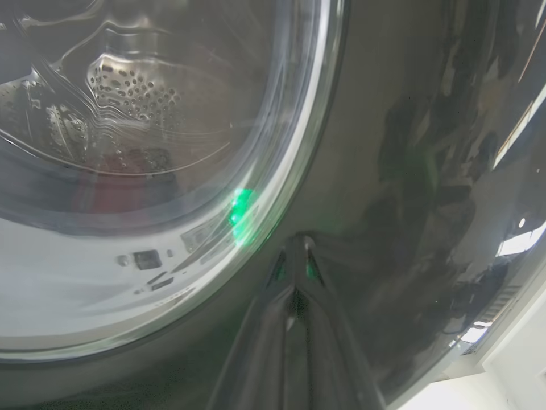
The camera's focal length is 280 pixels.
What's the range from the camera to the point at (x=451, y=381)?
6.1 ft
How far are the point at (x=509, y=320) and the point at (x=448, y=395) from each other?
2.2 ft
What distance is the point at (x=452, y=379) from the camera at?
6.1 ft
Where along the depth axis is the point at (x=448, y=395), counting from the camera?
5.9 ft
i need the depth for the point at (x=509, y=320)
5.8 ft
